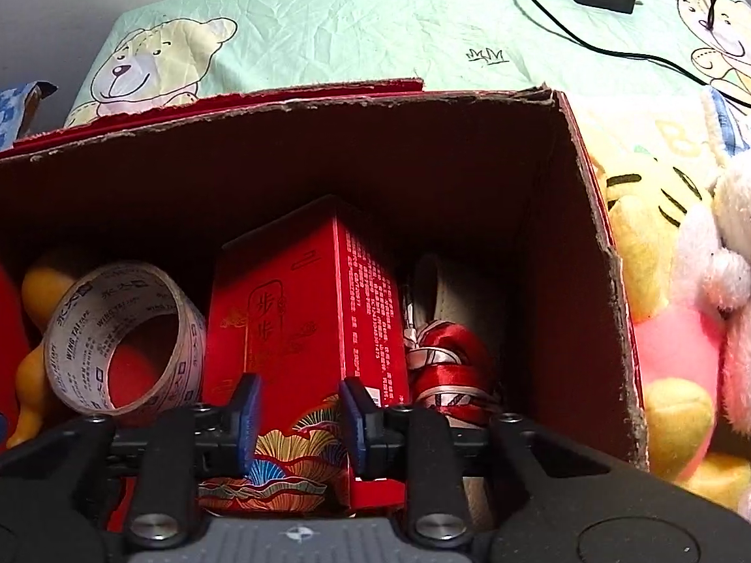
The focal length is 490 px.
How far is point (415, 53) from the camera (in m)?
0.35
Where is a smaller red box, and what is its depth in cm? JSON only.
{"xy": [305, 312], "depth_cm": 19.5}
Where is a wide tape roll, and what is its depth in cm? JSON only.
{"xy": [117, 297], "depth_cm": 25.3}
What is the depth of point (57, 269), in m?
0.24
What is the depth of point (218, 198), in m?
0.21
